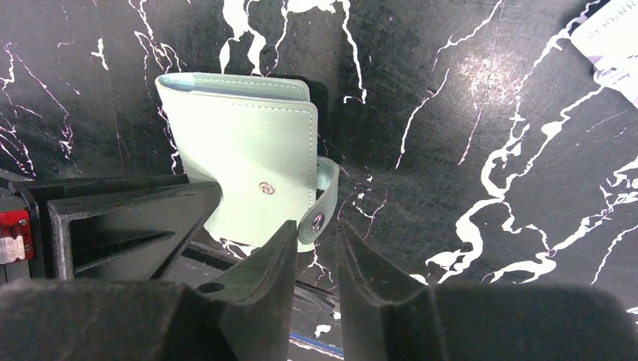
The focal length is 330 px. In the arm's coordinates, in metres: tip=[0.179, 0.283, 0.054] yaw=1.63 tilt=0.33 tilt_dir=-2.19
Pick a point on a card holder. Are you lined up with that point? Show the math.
Card holder: pixel (242, 118)
Where the gripper would land: (315, 225)
Error right in the picture ≈ -0.040 m
Error up in the picture ≈ 0.038 m
Picture right, in the arm's axes = (cos(yaw), sin(yaw)) = (cos(1.63), sin(1.63)) = (-0.059, 0.998)
Picture up, in the arm's axes = (-sin(yaw), cos(yaw)) = (-0.998, -0.059)
Move = error right · picture right + error up · picture up = -0.040 · (-0.059, 0.998) + 0.038 · (-0.998, -0.059) = (-0.036, -0.042) m
New position = tip + move = (0.179, 0.283) + (-0.036, -0.042) = (0.143, 0.241) m
Distance to move = √((-0.036)² + (-0.042)²) = 0.055 m
Lined up (within 0.02 m)? 0.055 ≥ 0.02, so no
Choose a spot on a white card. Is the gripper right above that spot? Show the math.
White card: pixel (606, 37)
Where the gripper would land: (315, 225)
Error right in the picture ≈ 0.090 m
Error up in the picture ≈ 0.079 m
Picture right, in the arm's axes = (cos(yaw), sin(yaw)) = (cos(1.63), sin(1.63)) = (-0.059, 0.998)
Picture up, in the arm's axes = (-sin(yaw), cos(yaw)) = (-0.998, -0.059)
Move = error right · picture right + error up · picture up = 0.090 · (-0.059, 0.998) + 0.079 · (-0.998, -0.059) = (-0.084, 0.085) m
New position = tip + move = (0.179, 0.283) + (-0.084, 0.085) = (0.095, 0.368) m
Distance to move = √((-0.084)² + 0.085²) = 0.120 m
Lined up (within 0.02 m)? 0.120 ≥ 0.02, so no
